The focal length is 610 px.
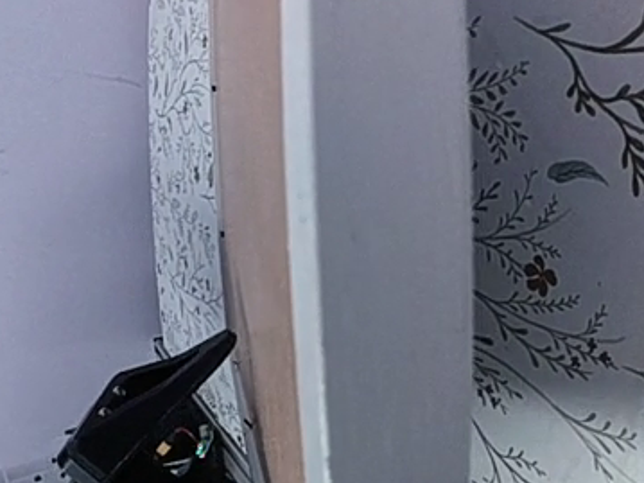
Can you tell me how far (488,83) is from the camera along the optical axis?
0.214 metres

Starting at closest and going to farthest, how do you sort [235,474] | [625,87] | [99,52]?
[625,87], [235,474], [99,52]

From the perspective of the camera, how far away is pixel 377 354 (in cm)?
6.0

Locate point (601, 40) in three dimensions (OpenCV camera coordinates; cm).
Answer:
(8.3, -6.3, 16.7)

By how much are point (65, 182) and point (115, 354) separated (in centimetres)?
25.7

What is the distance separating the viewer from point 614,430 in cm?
17.4

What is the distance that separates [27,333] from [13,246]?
122mm

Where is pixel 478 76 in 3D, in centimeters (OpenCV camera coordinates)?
(5.7, -6.3, 22.0)

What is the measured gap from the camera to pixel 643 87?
0.156 metres

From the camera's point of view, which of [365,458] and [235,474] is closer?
[365,458]

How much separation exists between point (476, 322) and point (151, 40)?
2.062 ft

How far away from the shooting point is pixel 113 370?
2.797 ft

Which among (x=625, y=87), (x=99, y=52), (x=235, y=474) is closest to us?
(x=625, y=87)

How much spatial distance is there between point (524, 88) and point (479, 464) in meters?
0.151

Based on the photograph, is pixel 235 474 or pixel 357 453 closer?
pixel 357 453

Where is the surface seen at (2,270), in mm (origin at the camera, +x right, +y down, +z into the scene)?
(-436, 29, 760)

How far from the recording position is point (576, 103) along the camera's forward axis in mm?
179

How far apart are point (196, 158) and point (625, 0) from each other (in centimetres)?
46.5

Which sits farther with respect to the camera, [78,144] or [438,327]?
[78,144]

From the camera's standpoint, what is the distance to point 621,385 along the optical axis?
17.0 centimetres

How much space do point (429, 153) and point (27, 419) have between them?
2.949 ft

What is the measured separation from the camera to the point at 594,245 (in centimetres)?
17.8

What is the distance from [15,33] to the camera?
72.2cm
